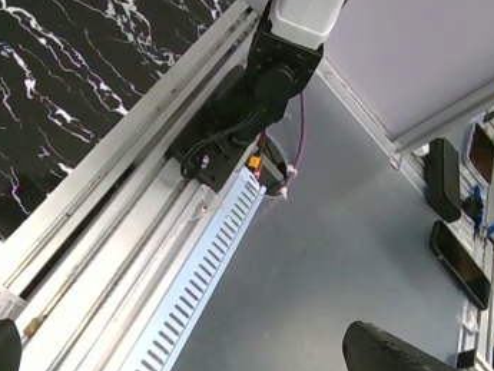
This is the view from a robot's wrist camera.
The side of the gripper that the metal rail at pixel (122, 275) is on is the left.
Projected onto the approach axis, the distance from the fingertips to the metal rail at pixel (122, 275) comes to 22.5 centimetres.
